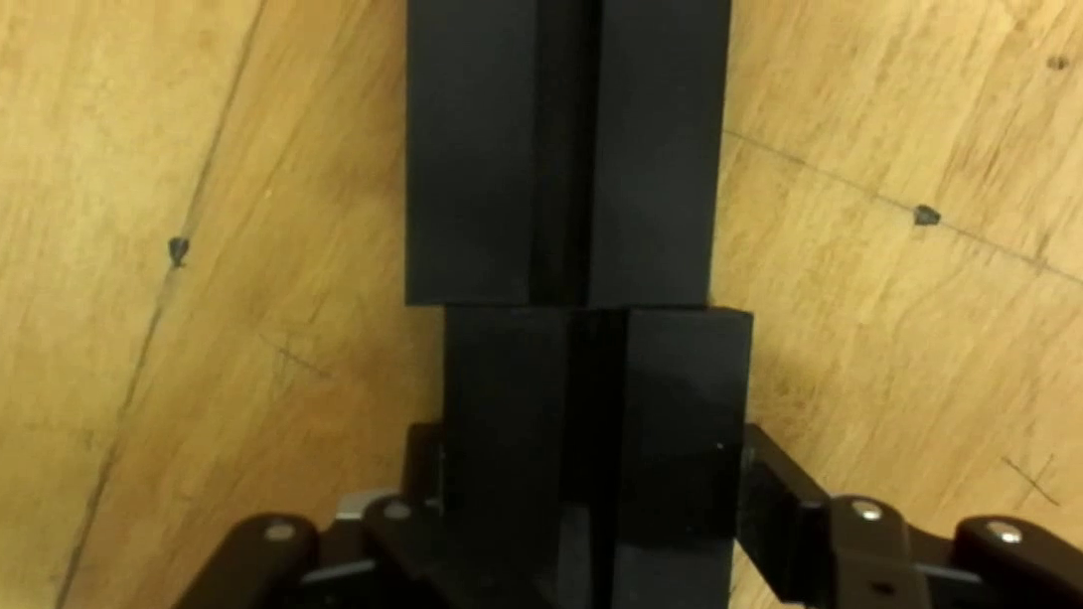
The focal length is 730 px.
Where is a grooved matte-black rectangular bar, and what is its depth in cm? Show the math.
Position in the image: (666, 36)
Edges: (596, 150), (719, 156)
Apparent size = √((719 − 596)² + (156 − 150)²) = 123 px
Real size ≈ 2.4 cm
Depth = focal length × real size ÷ apparent size = 730 × 2.4 ÷ 123 = 14.2 cm
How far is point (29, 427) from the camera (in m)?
0.164
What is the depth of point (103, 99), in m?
0.154
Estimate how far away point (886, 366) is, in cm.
17.1
